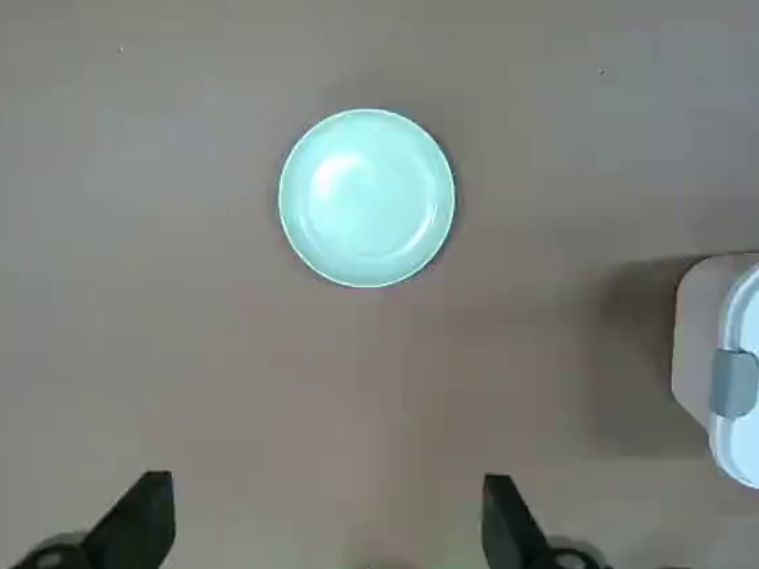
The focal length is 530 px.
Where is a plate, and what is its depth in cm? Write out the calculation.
Location: (367, 199)
Endpoints: (367, 109), (367, 286)
Size in pixels = 286 - 109 = 177 px
Actual size ≈ 19.9 cm
Depth = focal length * actual size / size in pixels = 530 * 19.9 / 177 = 59.6 cm
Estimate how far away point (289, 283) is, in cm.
65.4
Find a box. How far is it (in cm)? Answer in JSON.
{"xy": [739, 372], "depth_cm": 48.6}
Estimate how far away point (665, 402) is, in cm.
66.0
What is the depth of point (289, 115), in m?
0.608
